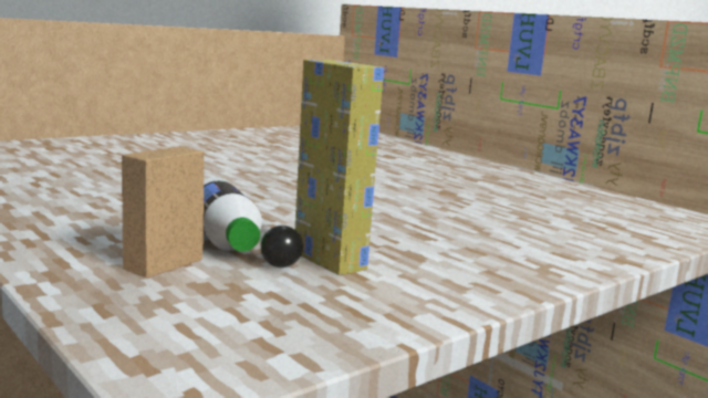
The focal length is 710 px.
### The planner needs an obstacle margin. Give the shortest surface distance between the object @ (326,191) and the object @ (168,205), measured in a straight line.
9 cm

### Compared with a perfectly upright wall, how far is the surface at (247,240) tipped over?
0°

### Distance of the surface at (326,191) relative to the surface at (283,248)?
6 cm

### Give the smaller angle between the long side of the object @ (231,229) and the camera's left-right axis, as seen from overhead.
66°

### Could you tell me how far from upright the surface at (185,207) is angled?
0°

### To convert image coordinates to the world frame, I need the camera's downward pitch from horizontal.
14°

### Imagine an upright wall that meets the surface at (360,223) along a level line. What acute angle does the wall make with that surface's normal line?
90°

